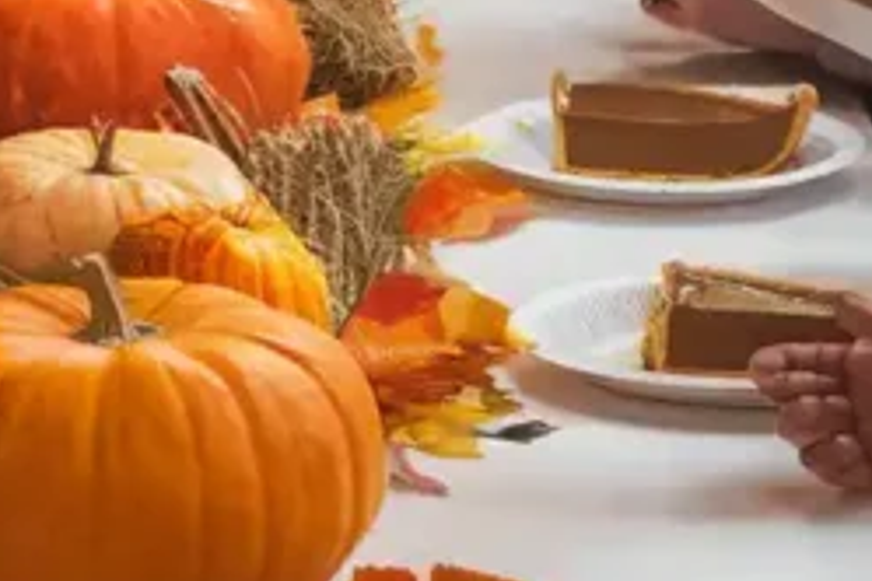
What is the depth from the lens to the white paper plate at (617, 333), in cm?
209.0
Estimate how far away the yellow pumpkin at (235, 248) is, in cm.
190.0
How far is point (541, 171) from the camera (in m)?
2.418
